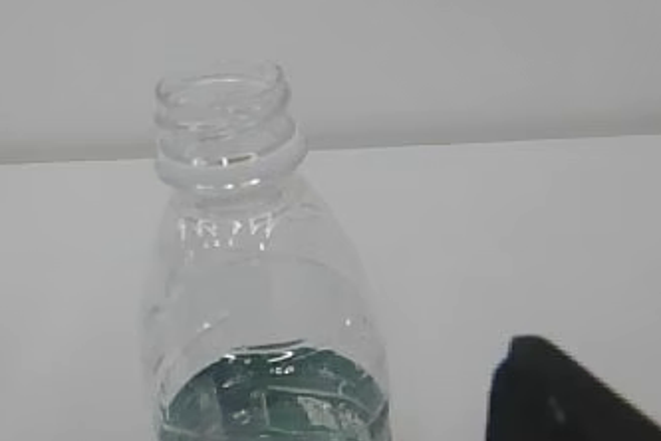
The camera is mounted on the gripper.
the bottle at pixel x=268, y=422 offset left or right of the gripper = right by 0.4 inches
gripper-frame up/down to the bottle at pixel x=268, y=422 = down by 2.7 inches
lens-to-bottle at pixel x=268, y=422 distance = 8.6 inches
